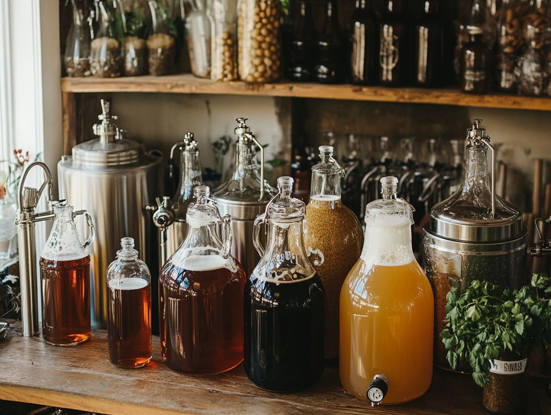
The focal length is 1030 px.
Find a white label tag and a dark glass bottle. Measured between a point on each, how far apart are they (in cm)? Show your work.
White label tag: at (507, 367), depth ≈ 145.3 cm
Dark glass bottle: at (283, 302), depth ≈ 150.3 cm
Difference in the image plane ≈ 32.8 cm
Depth difference = 150.3 − 145.3 = 5.0 cm
Distance = √(difference in the image plane² + depth difference²) = √(32.8² + 5.0²) = 33.2 cm
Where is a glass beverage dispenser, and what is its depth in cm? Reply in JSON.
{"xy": [472, 236], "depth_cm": 155.2}
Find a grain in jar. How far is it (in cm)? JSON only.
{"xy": [330, 239], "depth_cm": 160.8}
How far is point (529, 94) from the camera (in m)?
1.858
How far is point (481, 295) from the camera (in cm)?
147.8
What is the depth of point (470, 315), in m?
1.440
